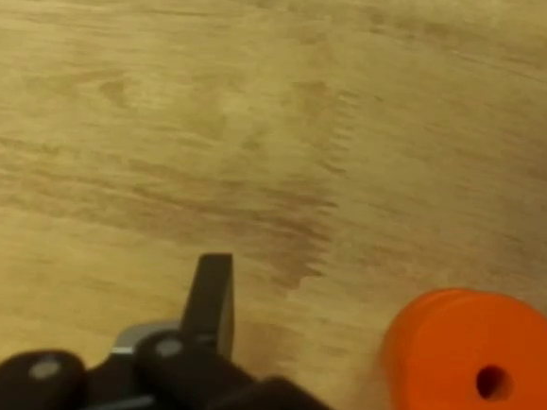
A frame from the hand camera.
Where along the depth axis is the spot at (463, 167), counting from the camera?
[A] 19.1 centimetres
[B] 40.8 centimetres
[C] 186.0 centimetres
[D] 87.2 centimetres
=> A
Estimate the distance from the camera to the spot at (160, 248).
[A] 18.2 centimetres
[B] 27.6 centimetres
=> A
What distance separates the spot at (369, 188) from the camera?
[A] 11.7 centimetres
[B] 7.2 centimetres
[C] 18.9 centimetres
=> C
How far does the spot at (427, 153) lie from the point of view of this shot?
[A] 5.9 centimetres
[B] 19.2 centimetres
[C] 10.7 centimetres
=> B
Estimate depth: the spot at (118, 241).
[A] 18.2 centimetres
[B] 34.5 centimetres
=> A
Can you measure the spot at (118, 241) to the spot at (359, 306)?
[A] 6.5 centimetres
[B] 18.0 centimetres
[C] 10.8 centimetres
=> A
